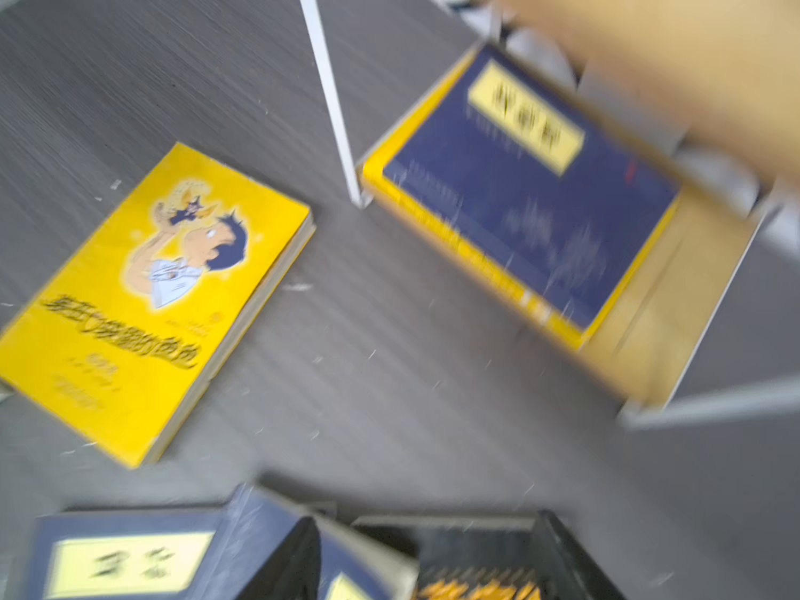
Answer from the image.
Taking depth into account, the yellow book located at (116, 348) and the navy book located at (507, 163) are 31.3 centimetres apart.
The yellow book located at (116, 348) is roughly 14.6 centimetres across.
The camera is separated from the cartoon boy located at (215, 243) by 29.0 centimetres.
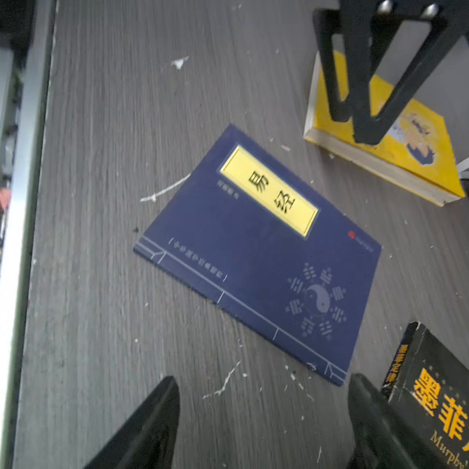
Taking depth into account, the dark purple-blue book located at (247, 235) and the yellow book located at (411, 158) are 23.2 centimetres apart.
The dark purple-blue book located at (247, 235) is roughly 18.4 centimetres across.
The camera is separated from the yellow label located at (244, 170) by 23.0 centimetres.
